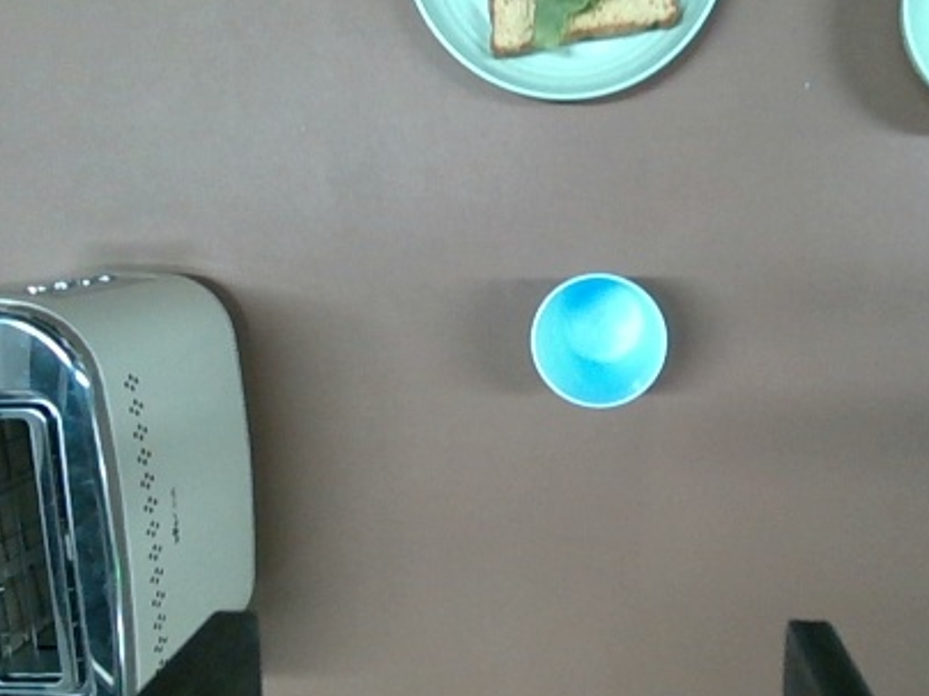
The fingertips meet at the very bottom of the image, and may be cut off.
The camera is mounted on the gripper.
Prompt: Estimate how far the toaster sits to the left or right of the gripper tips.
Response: 0.234 meters left

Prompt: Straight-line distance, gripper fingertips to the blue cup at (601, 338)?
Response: 0.424 meters

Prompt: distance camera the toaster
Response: 0.427 meters

